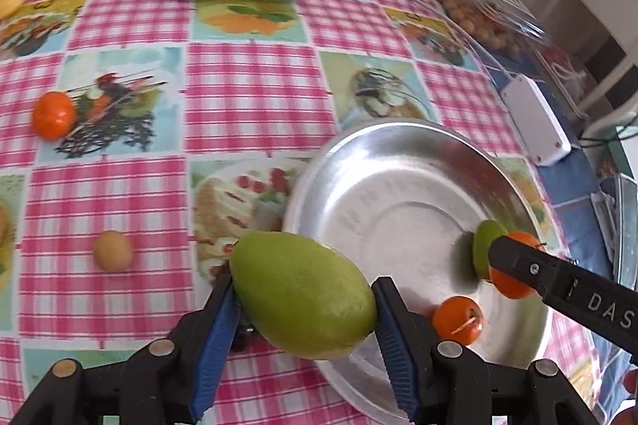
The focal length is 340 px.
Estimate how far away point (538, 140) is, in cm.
34.1
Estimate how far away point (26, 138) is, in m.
0.204
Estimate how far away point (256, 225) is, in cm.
22.6
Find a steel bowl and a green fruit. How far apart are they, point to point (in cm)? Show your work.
Steel bowl: at (398, 195), depth: about 26.6 cm
Green fruit: at (302, 294), depth: about 9.5 cm
Offset in the image plane: about 8.3 cm
Depth offset = 26.6 - 9.5 = 17.1 cm
Straight-line distance = sqrt(offset in the image plane^2 + depth offset^2) = sqrt(8.3^2 + 17.1^2) = 19.0 cm
